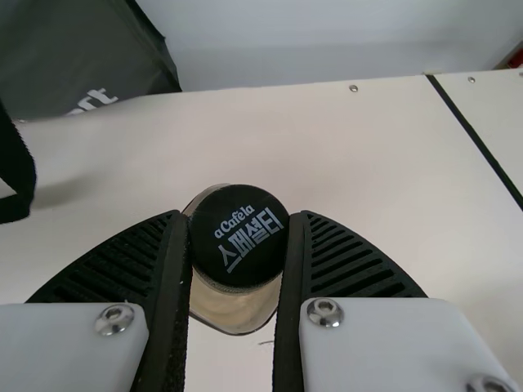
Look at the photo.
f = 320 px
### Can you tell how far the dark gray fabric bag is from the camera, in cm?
The camera is 25.3 cm from the dark gray fabric bag.

